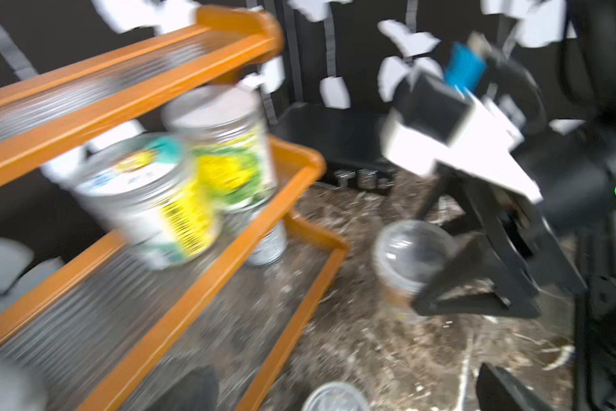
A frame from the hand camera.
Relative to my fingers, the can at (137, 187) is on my left.
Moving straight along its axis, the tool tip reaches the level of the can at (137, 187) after 13.0cm.
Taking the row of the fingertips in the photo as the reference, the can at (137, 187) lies above it.
